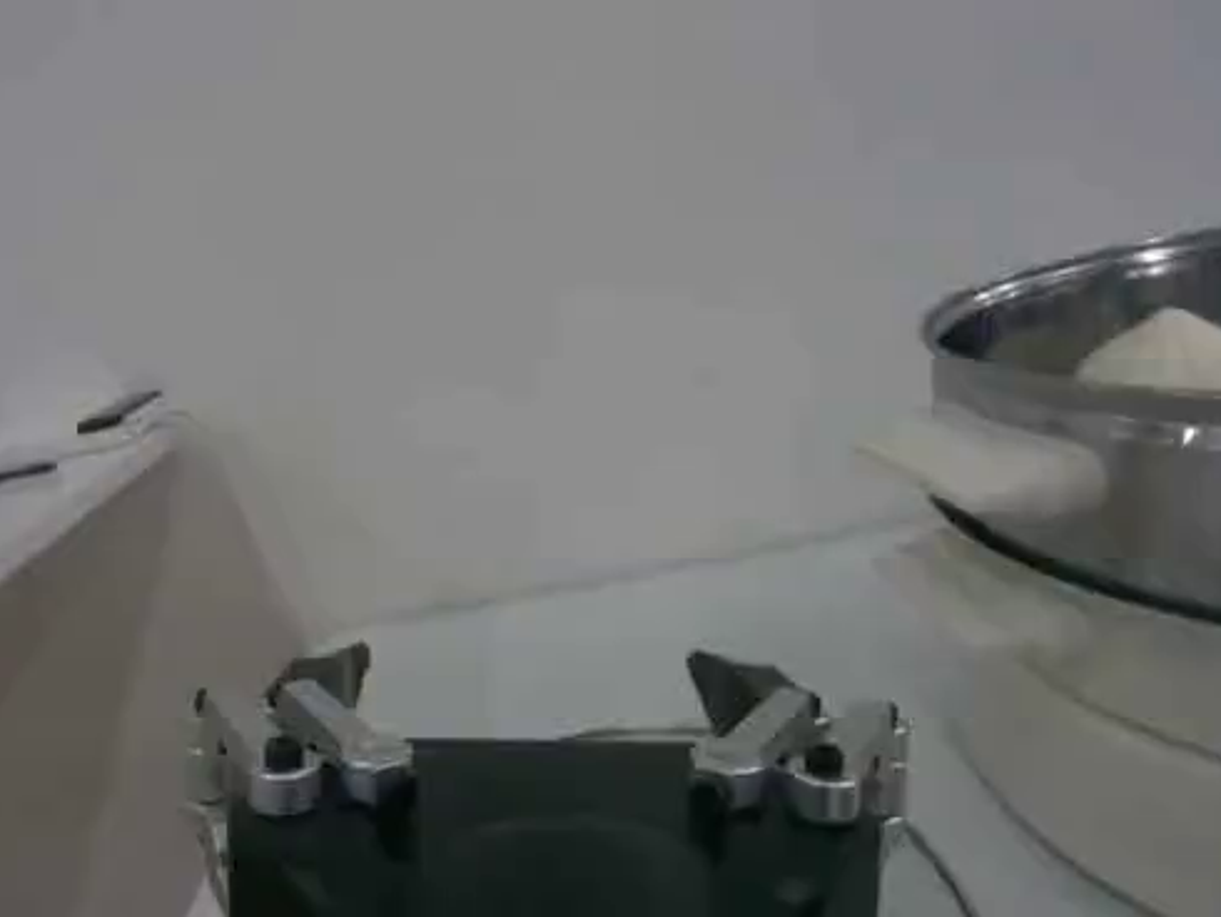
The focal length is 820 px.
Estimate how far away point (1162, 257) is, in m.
0.423
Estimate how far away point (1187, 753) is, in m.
0.286
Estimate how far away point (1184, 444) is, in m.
0.248
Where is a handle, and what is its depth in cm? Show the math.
Pixel: (1002, 469)
Endpoints: (877, 436), (1102, 500)
Apparent size = sqrt((1102 - 877)^2 + (500 - 436)^2) = 234 px
Physical size ≈ 8.2 cm
Depth = focal length * physical size / apparent size = 820 * 8.2 / 234 = 28.7 cm
